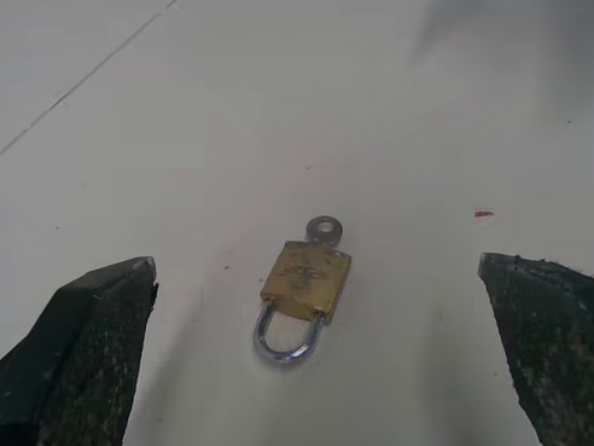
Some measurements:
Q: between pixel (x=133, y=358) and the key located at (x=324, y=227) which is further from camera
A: The key located at (x=324, y=227) sits farther back.
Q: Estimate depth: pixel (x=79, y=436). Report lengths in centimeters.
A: I'd say 6.4 centimeters.
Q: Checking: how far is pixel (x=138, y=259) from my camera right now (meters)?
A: The camera is 0.098 meters from pixel (x=138, y=259).
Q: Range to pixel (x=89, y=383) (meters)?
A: Roughly 0.067 meters from the viewpoint.
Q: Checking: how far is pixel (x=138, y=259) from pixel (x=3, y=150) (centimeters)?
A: 18.2 centimeters
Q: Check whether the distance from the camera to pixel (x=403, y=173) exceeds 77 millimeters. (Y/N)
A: Y.
